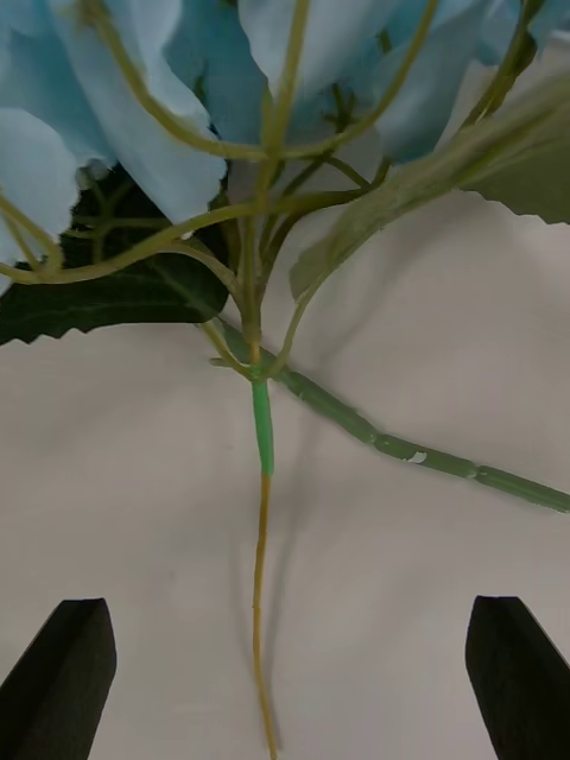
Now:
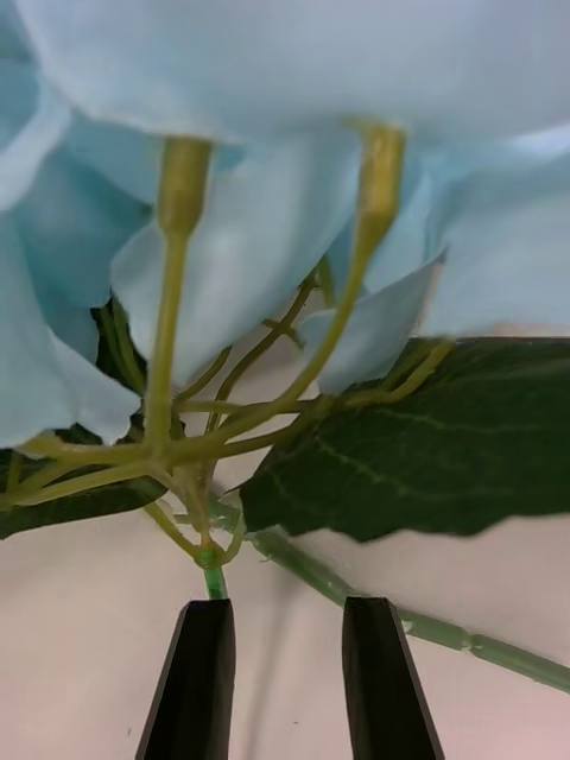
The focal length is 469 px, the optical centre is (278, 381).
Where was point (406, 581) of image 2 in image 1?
[421, 415]
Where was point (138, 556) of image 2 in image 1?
[178, 401]
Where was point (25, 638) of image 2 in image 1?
[70, 489]
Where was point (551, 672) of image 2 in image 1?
[543, 495]
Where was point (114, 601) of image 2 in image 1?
[155, 447]
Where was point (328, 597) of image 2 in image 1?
[351, 434]
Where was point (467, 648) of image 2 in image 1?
[472, 476]
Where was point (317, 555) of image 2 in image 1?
[342, 392]
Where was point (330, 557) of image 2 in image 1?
[354, 394]
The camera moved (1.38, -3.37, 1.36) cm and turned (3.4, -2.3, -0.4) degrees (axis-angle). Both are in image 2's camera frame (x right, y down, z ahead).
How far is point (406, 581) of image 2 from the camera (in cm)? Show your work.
In image 1: (421, 415)
Lens distortion: small
Corrected for the turn = (421, 415) rotated by (-3.4, 2.3, 0.4) degrees = (442, 445)
Shift in y = 445 - 581 = -136 px
Pixels from centre = 445 - 381 = 64 px
Depth = (focal length * move down - pixels from centre * move ahead) / shift = (469 * (-3.37) - 64 * 1.36) / (-136) = (-1580.53 - 87.04) / (-136) = -1667.57 / (-136) = 12.3 cm
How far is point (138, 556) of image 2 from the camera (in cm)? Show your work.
In image 1: (178, 401)
Lens distortion: small
Corrected for the turn = (178, 401) rotated by (-3.4, 2.3, 0.4) degrees = (197, 428)
Shift in y = 428 - 556 = -128 px
Pixels from centre = 428 - 381 = 47 px
Depth = (focal length * move down - pixels from centre * move ahead) / shift = (469 * (-3.37) - 47 * 1.36) / (-128) = (-1580.53 - 63.92) / (-128) = -1644.45 / (-128) = 12.8 cm
